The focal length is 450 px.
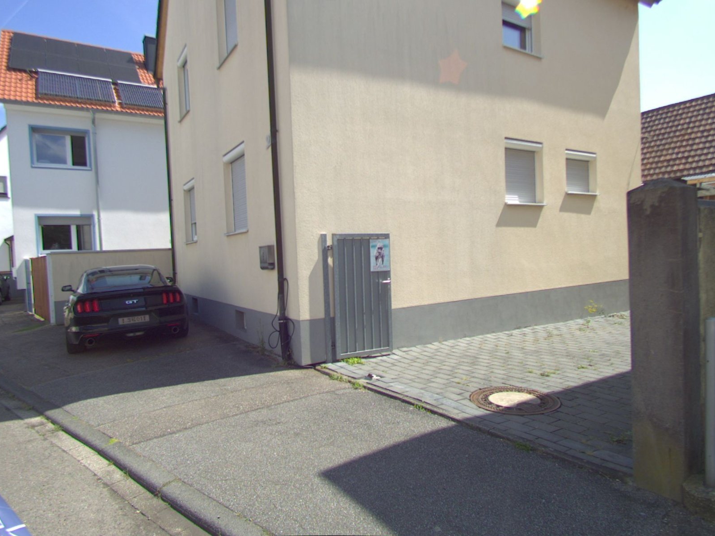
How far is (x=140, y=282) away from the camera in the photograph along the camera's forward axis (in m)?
6.84

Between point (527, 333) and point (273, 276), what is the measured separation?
166 inches

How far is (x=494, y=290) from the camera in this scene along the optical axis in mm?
7503

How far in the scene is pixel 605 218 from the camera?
9.37 meters

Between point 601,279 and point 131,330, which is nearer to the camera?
point 131,330

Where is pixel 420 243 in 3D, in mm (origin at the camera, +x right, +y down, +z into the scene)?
(912, -352, 6609)

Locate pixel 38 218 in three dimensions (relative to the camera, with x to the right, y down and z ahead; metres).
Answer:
(-10.63, -1.62, 14.27)

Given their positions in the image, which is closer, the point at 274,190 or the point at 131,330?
the point at 274,190

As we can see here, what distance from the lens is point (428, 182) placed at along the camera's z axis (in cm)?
667

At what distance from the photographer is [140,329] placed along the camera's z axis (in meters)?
6.71

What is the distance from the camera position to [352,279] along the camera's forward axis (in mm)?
5874

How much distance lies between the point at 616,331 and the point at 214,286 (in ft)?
23.5

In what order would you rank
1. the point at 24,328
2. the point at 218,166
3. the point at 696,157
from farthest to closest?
1. the point at 696,157
2. the point at 24,328
3. the point at 218,166

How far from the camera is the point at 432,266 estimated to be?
6750mm

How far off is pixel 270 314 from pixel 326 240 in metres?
1.46

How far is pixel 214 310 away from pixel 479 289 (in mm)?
5078

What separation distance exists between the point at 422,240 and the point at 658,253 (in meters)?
3.94

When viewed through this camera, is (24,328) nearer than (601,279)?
No

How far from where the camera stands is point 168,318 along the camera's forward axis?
23.0ft

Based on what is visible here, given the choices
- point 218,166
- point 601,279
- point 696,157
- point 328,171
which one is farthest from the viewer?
point 696,157

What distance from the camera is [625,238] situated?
32.2 feet

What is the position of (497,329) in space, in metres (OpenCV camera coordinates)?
(2.30, 0.99, 7.48)

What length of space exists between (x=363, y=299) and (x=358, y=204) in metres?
1.23
